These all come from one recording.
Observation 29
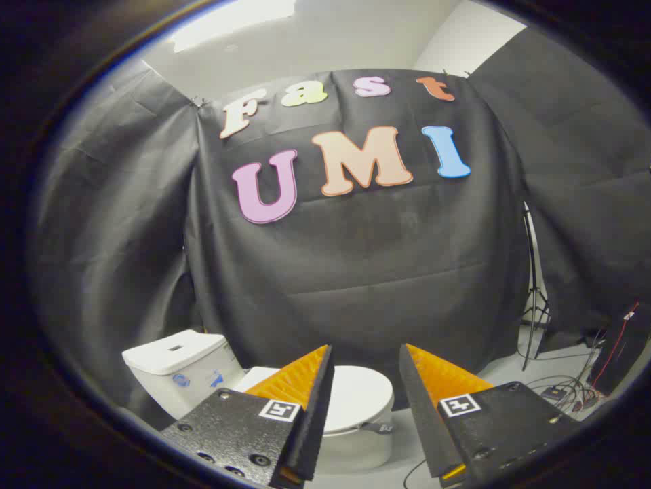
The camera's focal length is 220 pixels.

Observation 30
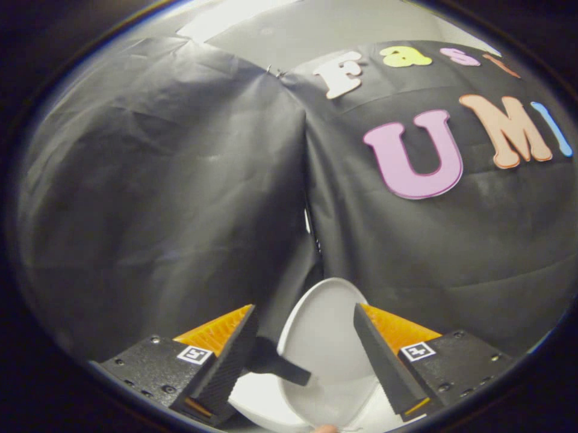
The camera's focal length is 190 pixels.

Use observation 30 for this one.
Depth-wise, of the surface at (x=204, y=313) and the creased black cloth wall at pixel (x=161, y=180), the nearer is the surface at (x=204, y=313).
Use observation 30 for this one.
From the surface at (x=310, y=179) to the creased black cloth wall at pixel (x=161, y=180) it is 0.493 m.
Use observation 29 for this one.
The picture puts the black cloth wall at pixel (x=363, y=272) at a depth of 0.705 m.
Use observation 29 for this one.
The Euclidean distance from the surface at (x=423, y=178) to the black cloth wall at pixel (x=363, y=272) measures 0.458 m.
